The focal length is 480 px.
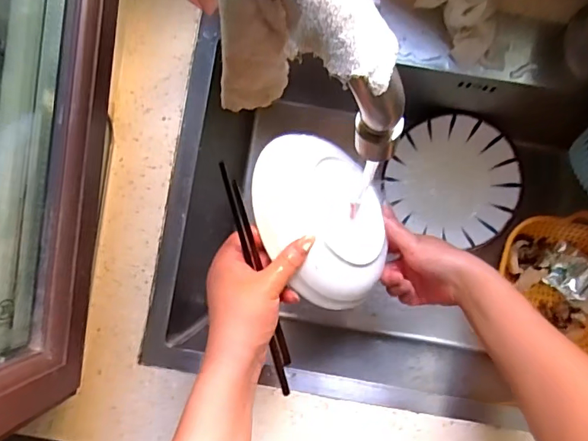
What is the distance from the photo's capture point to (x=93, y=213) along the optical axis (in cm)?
33.3

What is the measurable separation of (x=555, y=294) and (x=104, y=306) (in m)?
0.614

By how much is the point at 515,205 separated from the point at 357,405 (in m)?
0.348

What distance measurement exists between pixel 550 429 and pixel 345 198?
11.03 inches

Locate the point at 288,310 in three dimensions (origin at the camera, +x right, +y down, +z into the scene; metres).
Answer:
(-0.008, 0.138, 0.728)

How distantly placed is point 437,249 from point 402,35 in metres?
0.239

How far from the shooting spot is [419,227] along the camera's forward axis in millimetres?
682

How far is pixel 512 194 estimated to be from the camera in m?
0.644

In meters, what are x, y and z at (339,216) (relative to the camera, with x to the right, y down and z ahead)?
(0.049, -0.005, 0.496)

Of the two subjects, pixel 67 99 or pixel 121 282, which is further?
pixel 121 282

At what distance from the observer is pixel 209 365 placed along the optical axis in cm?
39.0

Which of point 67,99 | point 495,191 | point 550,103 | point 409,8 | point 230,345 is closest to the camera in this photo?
point 67,99

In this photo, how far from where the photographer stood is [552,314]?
0.680m

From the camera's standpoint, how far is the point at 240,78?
274 millimetres

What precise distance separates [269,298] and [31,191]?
0.643 ft

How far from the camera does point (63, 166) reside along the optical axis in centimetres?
31.7

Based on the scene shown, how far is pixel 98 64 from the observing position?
0.330 meters

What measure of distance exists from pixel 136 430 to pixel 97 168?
32.6 cm

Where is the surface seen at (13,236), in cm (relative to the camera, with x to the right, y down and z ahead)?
(-17.8, 1.0, 31.5)

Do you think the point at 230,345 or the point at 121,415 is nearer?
the point at 230,345

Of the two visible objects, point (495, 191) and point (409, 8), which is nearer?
point (409, 8)

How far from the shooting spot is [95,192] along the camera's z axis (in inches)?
13.23

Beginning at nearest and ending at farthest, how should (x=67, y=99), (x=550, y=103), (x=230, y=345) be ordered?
(x=67, y=99)
(x=230, y=345)
(x=550, y=103)
